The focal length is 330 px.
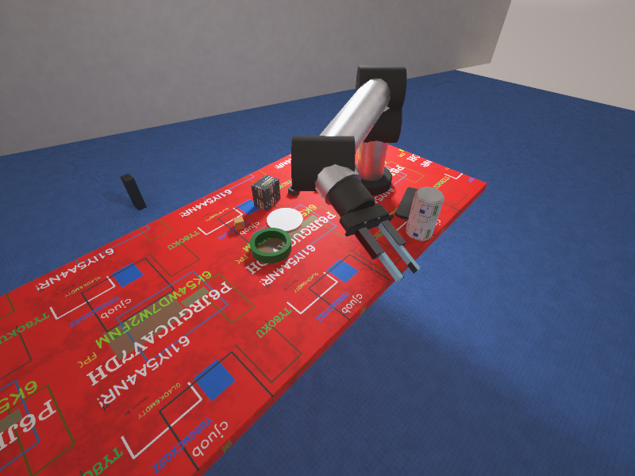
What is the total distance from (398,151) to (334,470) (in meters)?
1.180

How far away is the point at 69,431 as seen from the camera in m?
0.500

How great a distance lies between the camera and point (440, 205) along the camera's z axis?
2.442 ft

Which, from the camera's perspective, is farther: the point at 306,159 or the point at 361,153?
the point at 361,153

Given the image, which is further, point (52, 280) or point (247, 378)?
point (52, 280)

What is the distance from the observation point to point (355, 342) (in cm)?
157.7

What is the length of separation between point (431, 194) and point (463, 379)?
1.079 m

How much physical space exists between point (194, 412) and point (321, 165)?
17.95 inches

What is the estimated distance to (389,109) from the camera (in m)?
0.820

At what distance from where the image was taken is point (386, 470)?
1.201 m

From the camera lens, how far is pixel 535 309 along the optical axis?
1.718 m

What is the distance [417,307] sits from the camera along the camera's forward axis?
1726 mm

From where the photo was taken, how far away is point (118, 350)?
59.8cm

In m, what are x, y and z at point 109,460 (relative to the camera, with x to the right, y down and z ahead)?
(-0.302, 0.323, 0.473)

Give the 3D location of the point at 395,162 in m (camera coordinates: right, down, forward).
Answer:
(0.262, -0.254, 1.092)

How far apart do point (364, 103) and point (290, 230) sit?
0.347m

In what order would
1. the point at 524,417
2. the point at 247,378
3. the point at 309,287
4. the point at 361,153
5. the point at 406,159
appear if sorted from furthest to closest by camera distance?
the point at 524,417 → the point at 406,159 → the point at 361,153 → the point at 309,287 → the point at 247,378
